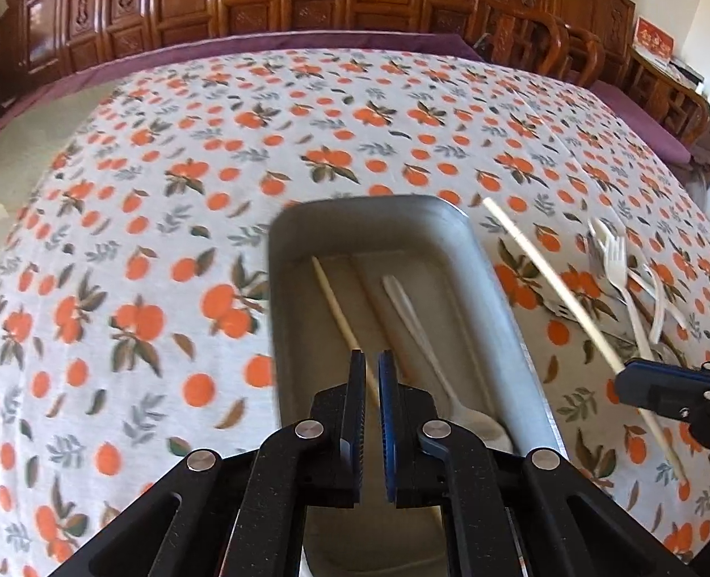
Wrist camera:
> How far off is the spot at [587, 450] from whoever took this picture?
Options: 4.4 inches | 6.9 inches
6.9 inches
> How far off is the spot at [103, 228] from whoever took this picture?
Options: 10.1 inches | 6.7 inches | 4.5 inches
10.1 inches
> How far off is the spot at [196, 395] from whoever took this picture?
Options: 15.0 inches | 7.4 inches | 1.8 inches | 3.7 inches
7.4 inches
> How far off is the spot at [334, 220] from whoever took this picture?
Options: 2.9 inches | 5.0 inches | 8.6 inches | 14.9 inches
8.6 inches
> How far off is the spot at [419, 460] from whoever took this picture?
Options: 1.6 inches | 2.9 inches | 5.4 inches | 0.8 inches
2.9 inches
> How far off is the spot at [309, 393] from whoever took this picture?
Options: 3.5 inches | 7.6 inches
7.6 inches
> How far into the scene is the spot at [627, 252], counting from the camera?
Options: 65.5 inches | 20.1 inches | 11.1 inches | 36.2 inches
11.1 inches
